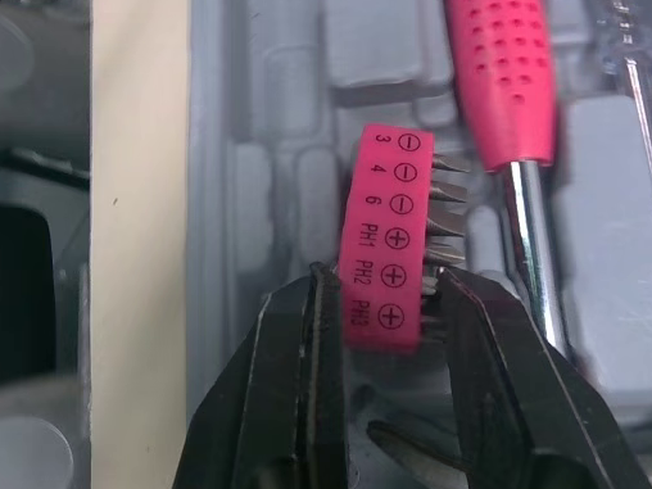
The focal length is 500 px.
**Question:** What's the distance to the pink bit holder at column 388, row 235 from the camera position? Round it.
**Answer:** 4in

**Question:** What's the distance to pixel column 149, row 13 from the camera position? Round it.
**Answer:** 5in

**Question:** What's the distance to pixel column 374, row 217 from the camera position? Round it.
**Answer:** 4in

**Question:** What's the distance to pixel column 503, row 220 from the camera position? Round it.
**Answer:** 4in

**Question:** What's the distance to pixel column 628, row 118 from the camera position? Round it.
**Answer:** 4in

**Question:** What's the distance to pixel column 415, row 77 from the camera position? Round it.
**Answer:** 4in

